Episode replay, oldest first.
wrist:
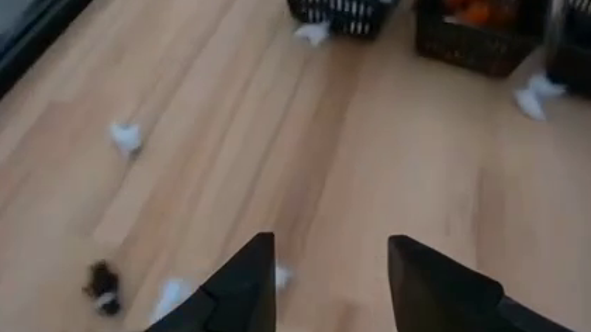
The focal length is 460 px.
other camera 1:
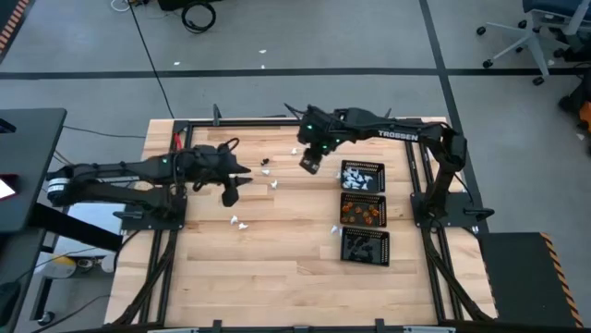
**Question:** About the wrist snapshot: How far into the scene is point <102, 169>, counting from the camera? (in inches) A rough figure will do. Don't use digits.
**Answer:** thirteen inches

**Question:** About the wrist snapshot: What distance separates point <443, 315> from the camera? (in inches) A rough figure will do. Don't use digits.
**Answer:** three inches

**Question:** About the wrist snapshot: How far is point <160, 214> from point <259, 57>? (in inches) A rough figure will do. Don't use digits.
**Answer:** seven inches

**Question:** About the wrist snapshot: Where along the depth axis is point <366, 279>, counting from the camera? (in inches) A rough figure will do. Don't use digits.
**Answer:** twelve inches

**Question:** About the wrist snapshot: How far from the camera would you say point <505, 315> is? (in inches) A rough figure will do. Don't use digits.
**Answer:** three inches

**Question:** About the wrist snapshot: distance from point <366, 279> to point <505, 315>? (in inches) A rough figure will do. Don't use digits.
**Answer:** nine inches

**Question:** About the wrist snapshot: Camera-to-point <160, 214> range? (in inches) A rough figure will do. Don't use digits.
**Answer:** thirteen inches

